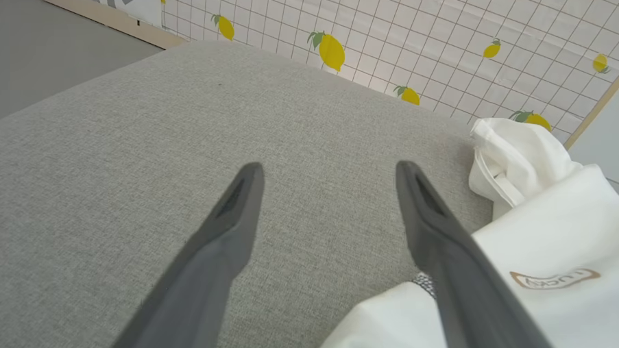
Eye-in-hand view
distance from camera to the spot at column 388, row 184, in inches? 10.8 in
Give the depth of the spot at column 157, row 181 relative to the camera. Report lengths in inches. 9.1 in
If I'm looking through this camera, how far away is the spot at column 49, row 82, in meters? 0.849 m
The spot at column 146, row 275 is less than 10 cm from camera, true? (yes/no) no
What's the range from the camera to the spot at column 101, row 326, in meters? 0.164 m
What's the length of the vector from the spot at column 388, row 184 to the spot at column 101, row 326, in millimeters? 207 mm
